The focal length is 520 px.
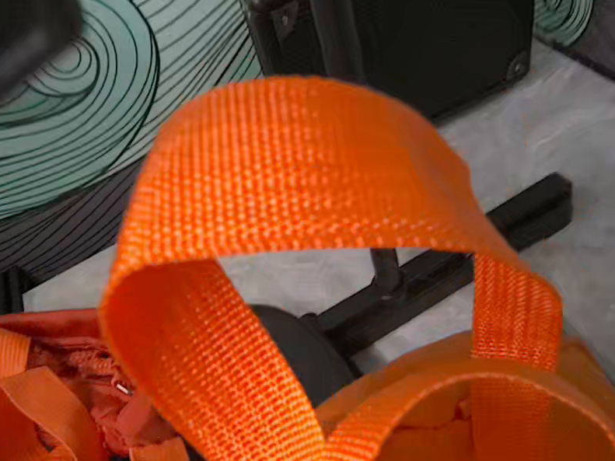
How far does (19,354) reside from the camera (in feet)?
1.41

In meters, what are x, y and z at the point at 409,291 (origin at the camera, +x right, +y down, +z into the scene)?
(0.092, 0.053, 0.461)

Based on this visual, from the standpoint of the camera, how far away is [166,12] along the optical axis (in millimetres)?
584

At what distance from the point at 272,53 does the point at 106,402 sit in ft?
1.04

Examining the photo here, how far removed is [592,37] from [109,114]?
0.59m

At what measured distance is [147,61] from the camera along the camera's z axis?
0.60 meters

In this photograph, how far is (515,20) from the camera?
0.59 m

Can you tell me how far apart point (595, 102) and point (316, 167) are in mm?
625

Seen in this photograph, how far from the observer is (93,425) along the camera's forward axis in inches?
14.88

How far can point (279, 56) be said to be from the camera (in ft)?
1.66

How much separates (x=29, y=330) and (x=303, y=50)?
1.138 ft

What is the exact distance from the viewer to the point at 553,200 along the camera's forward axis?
18.96 inches

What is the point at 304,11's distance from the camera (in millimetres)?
489

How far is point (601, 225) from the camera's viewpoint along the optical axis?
0.49 metres

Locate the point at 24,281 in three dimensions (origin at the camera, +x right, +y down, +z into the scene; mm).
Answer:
(-342, 60, 640)

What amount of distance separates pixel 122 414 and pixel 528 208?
14.96 inches

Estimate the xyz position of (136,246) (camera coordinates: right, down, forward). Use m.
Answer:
(-0.026, 0.003, 0.082)
